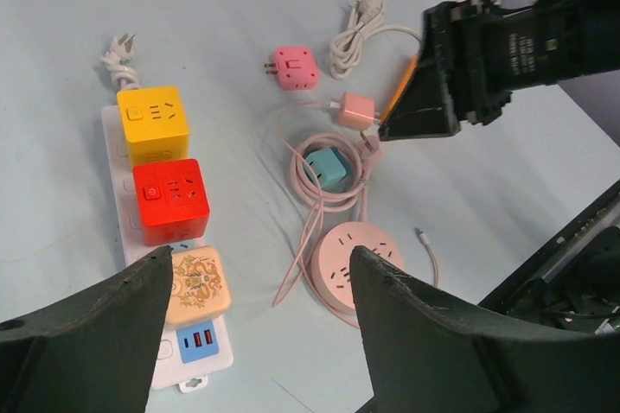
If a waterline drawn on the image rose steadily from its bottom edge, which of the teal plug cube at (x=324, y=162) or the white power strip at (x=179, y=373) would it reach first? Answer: the white power strip
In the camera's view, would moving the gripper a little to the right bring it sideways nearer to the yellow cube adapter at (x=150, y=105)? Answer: no
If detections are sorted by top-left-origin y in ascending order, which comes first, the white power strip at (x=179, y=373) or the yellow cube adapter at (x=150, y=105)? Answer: the yellow cube adapter
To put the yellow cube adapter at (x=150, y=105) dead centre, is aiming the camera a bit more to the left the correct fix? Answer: yes
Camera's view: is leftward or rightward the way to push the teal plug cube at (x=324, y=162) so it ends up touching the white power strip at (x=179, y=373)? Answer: leftward
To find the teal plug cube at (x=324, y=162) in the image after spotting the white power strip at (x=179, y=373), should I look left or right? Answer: right
